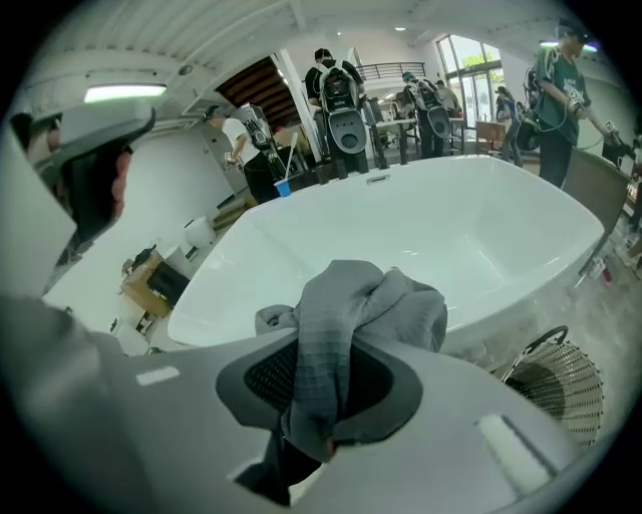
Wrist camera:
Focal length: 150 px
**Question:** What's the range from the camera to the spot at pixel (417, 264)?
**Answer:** The depth is 29.4 inches.

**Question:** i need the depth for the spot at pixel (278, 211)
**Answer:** It's 29.9 inches away.

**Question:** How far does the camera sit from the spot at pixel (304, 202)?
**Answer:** 28.7 inches.

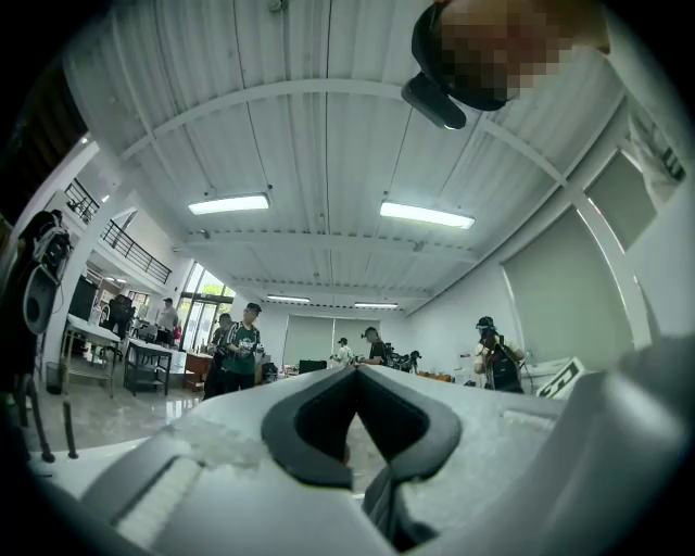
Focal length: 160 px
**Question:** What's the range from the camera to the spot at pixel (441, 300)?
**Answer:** The depth is 154.3 inches.

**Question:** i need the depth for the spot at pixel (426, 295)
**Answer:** It's 162.8 inches away.

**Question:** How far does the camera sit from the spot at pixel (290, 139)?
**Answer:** 47.4 inches.

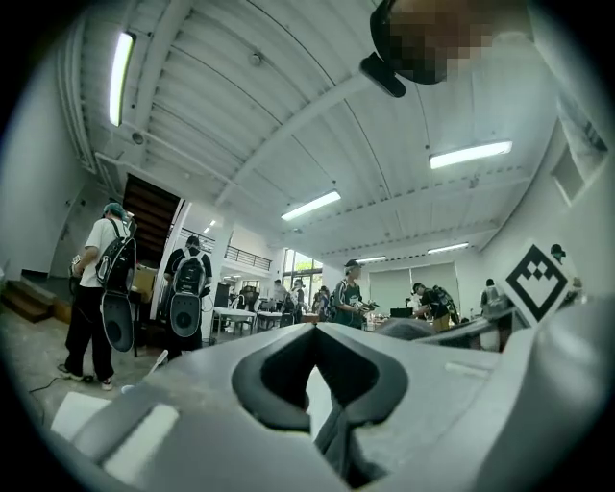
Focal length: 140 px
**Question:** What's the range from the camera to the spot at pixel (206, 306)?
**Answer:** The depth is 82.3 inches.

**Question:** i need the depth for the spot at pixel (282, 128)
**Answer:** It's 50.5 inches away.

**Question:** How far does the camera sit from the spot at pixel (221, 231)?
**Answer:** 102.7 inches.

